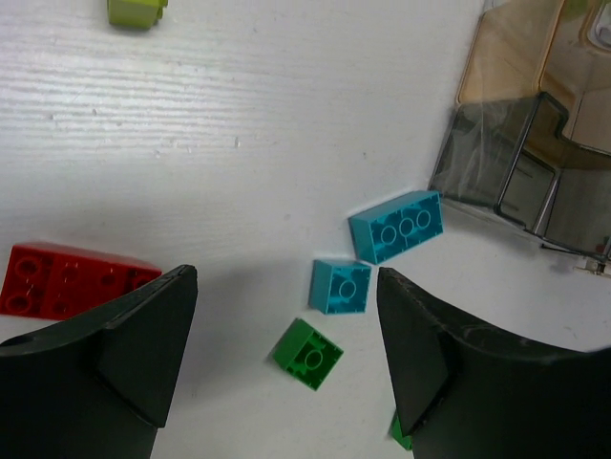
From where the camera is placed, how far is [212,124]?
20.7 centimetres

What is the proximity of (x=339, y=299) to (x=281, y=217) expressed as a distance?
6.5 centimetres

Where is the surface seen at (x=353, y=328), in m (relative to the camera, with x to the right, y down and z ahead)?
(0.041, 0.070, 0.277)

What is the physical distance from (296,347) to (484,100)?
0.695 feet

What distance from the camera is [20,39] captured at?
16.4 centimetres

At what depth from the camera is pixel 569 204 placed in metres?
0.340

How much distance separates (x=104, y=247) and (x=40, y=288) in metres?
0.035

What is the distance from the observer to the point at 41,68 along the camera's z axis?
16.9cm

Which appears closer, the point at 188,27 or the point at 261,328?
the point at 188,27

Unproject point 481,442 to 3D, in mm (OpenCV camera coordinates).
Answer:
(34, 38, 68)

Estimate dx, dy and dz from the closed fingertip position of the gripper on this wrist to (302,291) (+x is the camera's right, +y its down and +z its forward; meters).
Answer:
(0.008, 0.022, 0.102)

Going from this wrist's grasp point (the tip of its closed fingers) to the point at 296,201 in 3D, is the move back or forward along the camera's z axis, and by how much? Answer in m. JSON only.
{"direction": "forward", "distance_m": 0.089}

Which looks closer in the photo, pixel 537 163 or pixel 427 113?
pixel 427 113

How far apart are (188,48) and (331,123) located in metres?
0.095

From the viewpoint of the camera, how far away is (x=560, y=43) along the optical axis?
0.294 m

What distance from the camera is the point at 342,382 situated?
0.280m

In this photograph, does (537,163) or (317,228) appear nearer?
(317,228)

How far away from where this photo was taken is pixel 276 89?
0.725 ft

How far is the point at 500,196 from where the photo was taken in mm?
232

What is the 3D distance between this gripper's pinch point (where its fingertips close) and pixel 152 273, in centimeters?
7.9

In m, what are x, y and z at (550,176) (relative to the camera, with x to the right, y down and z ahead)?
(0.239, -0.054, 0.352)

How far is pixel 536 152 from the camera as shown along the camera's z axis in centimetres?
32.6

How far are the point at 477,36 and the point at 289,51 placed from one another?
0.523 feet

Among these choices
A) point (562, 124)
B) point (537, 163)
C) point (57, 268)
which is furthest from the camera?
point (537, 163)

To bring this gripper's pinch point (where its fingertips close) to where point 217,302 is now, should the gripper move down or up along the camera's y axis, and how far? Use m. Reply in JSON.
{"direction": "down", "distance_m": 0.025}

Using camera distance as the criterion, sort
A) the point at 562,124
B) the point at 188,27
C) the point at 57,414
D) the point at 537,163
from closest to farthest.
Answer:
the point at 57,414
the point at 188,27
the point at 562,124
the point at 537,163

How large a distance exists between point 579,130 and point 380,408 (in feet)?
1.041
